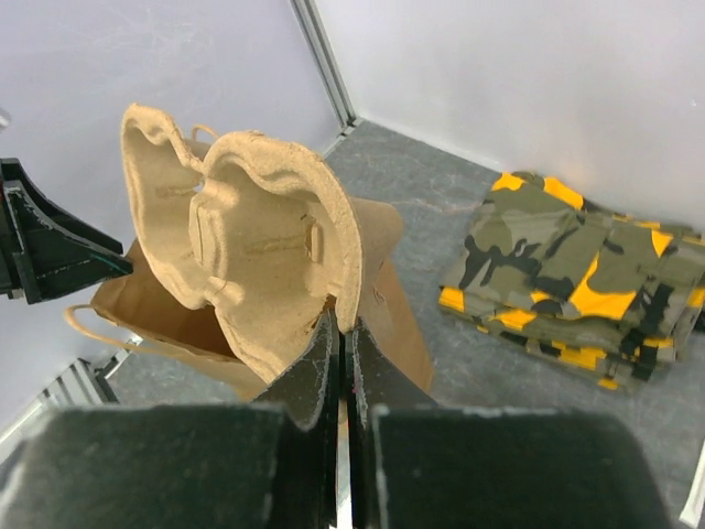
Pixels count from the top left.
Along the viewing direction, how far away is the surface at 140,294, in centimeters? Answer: 42.8 centimeters
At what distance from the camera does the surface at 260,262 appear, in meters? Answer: 0.196 meters
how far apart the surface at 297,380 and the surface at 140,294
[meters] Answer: 0.393 meters
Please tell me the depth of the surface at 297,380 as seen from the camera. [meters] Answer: 0.089 meters
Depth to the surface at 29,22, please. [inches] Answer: 21.0 inches
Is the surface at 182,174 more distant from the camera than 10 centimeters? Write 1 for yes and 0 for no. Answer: 1
